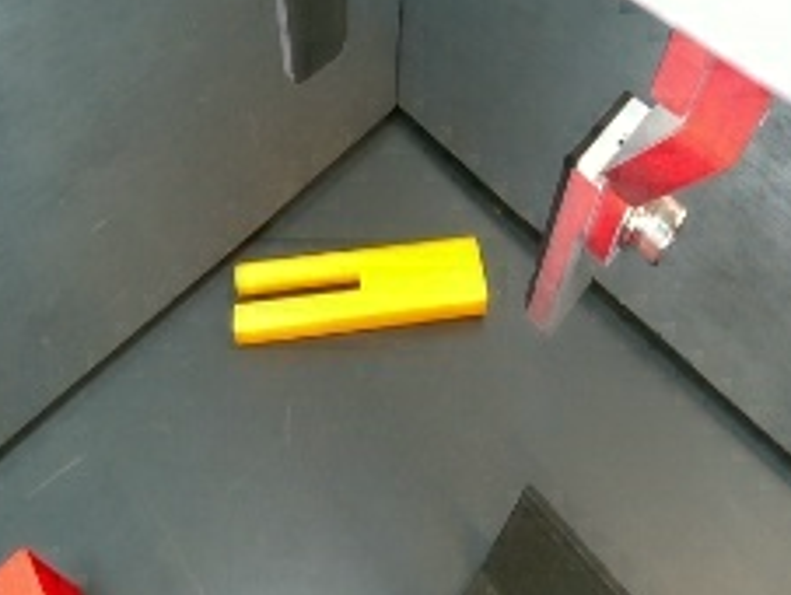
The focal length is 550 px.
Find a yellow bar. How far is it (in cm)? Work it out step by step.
Pixel: (428, 281)
Opposite edges: (235, 305), (485, 274)
Size in pixels = √((485 − 235)² + (305 − 274)²) = 252 px
Real size ≈ 15.4 cm
Distance = focal length × real size ÷ size in pixels = 550 × 15.4 ÷ 252 = 33.6 cm
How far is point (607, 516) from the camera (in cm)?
28.1
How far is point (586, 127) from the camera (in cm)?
34.2
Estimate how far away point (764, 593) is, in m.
0.264
